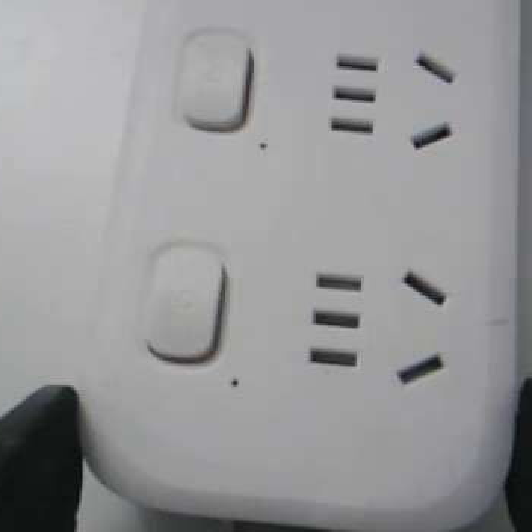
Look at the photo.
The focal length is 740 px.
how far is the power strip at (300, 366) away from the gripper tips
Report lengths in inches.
The gap from the gripper tips to the power strip at (300, 366) is around 1.0 inches.
